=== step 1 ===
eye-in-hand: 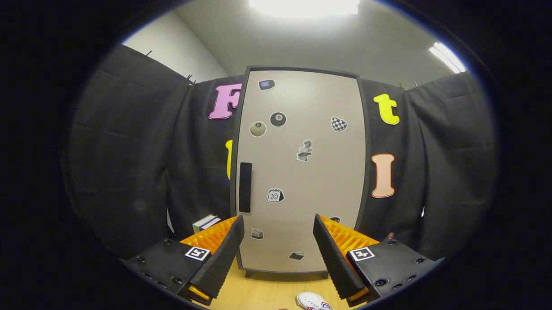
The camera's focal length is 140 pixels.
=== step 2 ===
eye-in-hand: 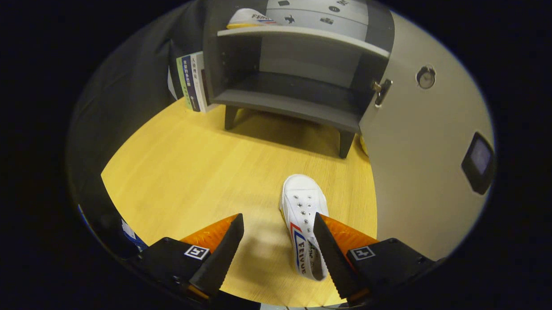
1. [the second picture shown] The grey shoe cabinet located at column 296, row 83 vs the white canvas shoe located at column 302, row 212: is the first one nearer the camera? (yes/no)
no
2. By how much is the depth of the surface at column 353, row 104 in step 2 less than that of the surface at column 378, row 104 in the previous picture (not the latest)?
17.3 inches
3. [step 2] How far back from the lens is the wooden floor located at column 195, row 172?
11.4 inches
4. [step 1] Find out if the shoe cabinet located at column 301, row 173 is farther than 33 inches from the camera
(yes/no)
no
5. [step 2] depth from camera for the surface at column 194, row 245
2.7 inches
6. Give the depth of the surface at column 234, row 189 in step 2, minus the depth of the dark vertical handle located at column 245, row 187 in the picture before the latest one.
-3.8 inches
